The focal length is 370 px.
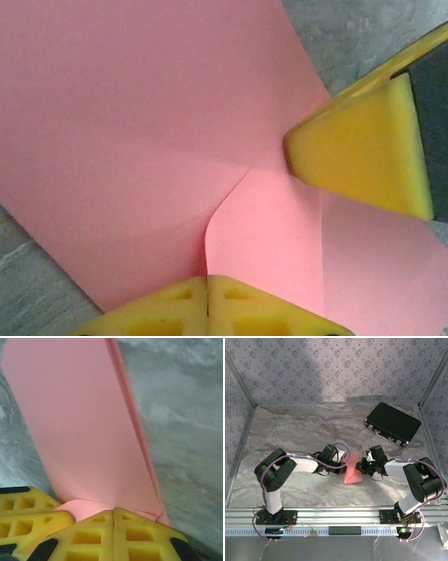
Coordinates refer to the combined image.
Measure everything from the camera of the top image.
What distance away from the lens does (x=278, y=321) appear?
0.236 ft

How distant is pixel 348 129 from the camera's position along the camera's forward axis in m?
0.097

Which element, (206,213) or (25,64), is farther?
(206,213)

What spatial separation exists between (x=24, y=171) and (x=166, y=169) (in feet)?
0.107

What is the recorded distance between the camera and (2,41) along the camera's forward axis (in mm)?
70

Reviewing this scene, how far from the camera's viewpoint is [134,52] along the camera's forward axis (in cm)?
8.8

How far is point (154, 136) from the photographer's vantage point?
0.296ft

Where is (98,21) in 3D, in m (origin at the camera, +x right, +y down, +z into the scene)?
(-0.029, -0.034, 0.082)

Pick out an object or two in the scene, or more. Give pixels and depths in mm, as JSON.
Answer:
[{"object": "pink paper", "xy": [101, 93], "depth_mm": 82}]

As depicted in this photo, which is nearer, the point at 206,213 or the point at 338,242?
the point at 206,213

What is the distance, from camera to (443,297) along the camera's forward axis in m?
0.177

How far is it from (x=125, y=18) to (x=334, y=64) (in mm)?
79

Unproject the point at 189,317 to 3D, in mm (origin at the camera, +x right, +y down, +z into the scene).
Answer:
(-7, 28, 70)

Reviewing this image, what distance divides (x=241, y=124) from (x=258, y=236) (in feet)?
0.108

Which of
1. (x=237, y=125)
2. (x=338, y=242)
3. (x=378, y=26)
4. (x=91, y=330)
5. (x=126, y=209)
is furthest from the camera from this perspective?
(x=378, y=26)

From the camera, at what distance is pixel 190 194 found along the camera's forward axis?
9.5 centimetres

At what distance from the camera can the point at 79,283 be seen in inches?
3.07

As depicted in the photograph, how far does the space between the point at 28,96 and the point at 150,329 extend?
0.173 feet
